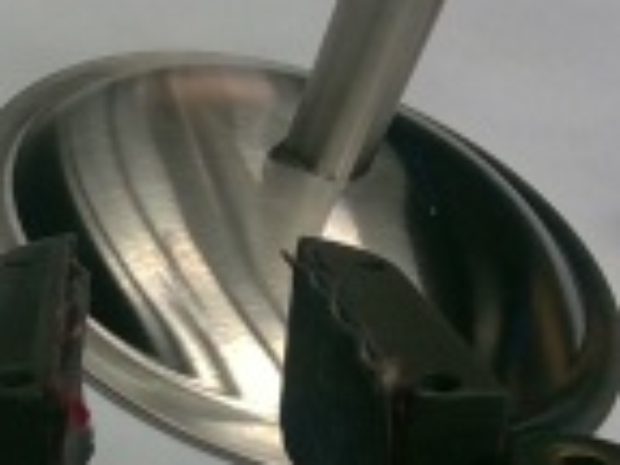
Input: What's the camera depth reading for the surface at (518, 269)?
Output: Close to 22.1 cm.
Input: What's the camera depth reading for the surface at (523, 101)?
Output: Close to 31.5 cm.
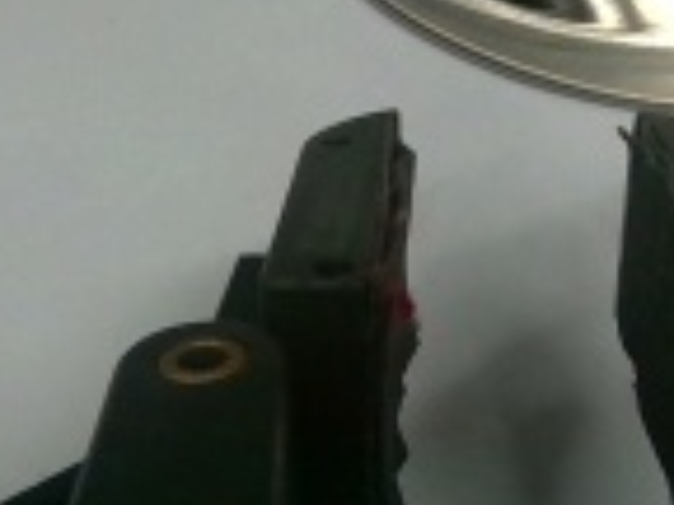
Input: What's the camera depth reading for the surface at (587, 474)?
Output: Close to 11.2 cm.
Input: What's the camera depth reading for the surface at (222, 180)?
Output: Close to 14.0 cm.
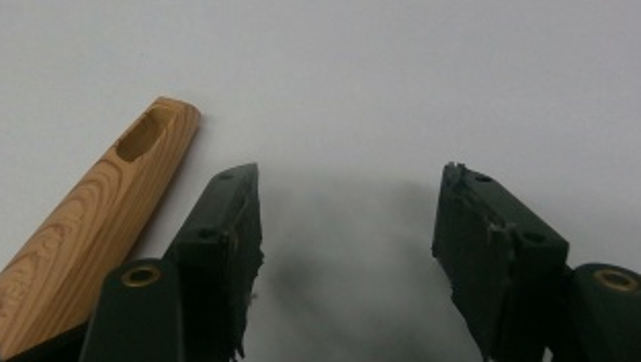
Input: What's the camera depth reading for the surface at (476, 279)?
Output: Close to 7.8 cm.
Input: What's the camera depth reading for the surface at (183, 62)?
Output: Close to 16.0 cm.
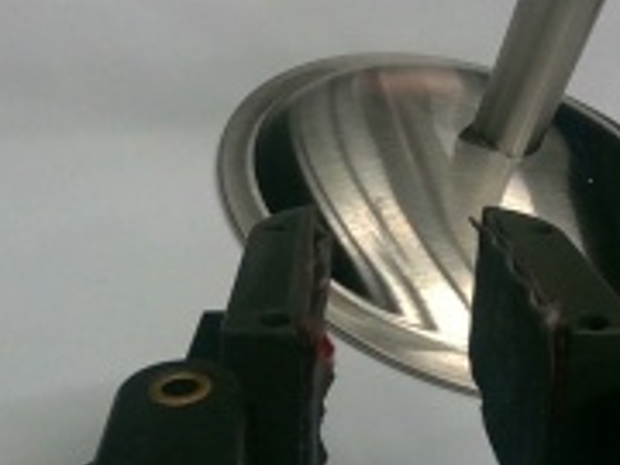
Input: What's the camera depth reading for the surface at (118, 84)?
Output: Close to 22.4 cm.
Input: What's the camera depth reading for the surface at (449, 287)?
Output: Close to 17.3 cm.
